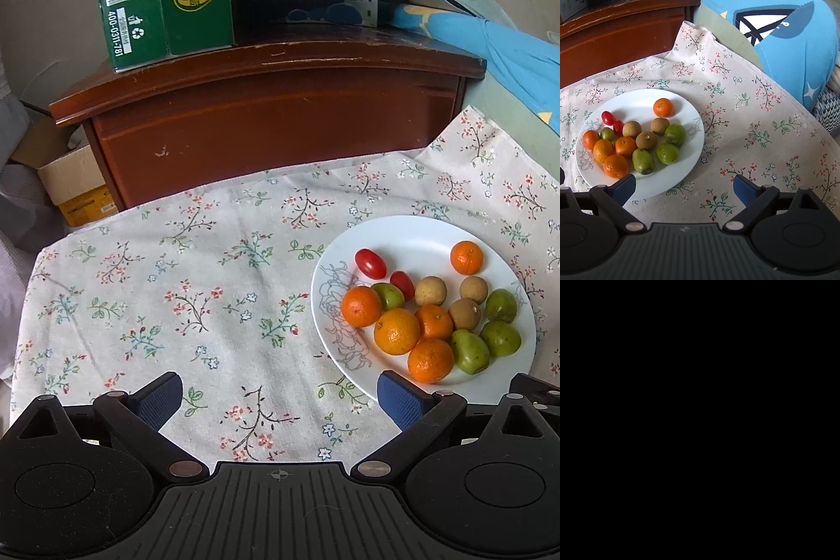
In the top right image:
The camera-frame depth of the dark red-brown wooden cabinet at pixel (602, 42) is 29.8 cm.
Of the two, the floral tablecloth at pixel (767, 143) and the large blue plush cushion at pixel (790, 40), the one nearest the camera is the large blue plush cushion.
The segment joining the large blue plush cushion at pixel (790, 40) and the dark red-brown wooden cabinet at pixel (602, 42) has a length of 35.0 cm.
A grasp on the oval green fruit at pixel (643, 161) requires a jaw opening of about 2.7 cm.
